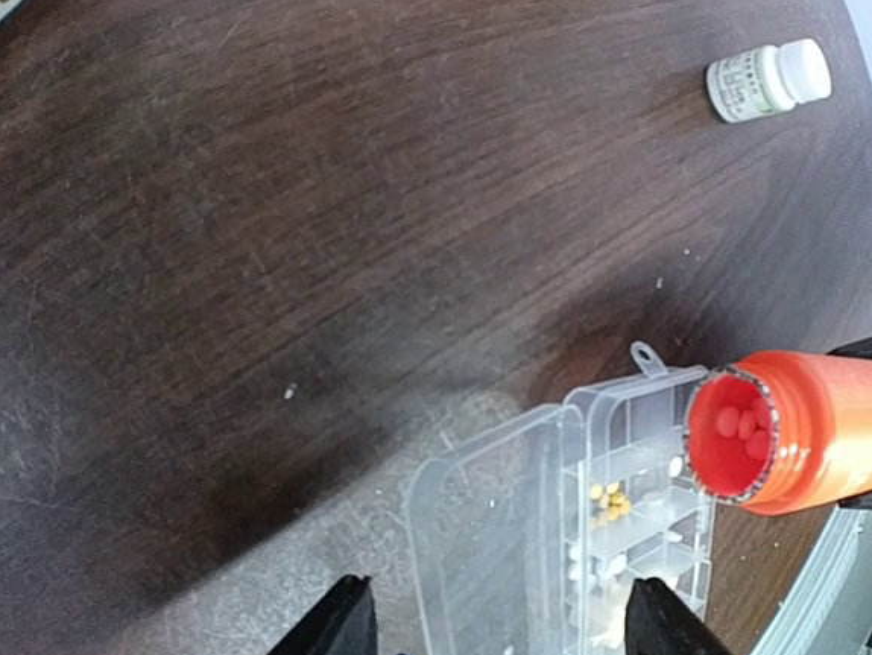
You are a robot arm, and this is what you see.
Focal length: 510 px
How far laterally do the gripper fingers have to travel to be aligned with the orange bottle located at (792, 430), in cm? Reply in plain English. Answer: The horizontal offset in the image from the tool tip to the orange bottle located at (792, 430) is 7.9 centimetres to the right.
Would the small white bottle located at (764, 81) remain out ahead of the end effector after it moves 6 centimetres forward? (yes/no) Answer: Yes
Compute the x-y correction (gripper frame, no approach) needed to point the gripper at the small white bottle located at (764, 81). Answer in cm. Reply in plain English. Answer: To center the small white bottle located at (764, 81) on the tool axis, the gripper moves 10.7 centimetres to the right and 11.3 centimetres up.
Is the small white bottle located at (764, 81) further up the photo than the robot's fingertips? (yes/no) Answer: Yes.
